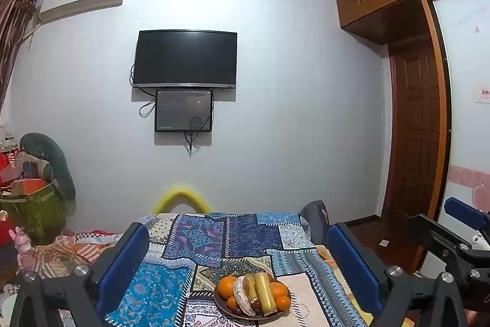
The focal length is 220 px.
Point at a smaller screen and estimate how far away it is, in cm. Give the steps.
Location: (183, 110)
Opposite edges: (183, 134), (184, 89)
Apparent size = sqrt((184 - 183)**2 + (134 - 89)**2) = 45 px
Real size ~ 30.9 cm
Distance = focal length * real size / apparent size = 220 * 30.9 / 45 = 151.1 cm
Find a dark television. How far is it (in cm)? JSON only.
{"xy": [186, 59], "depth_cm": 135.9}
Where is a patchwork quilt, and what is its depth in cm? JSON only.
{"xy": [154, 295], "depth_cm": 42.7}
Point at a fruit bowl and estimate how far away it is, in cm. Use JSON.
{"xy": [252, 313], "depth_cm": 40.0}
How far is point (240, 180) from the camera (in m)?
1.662
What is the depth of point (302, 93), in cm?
167.9
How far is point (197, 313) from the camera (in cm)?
40.4
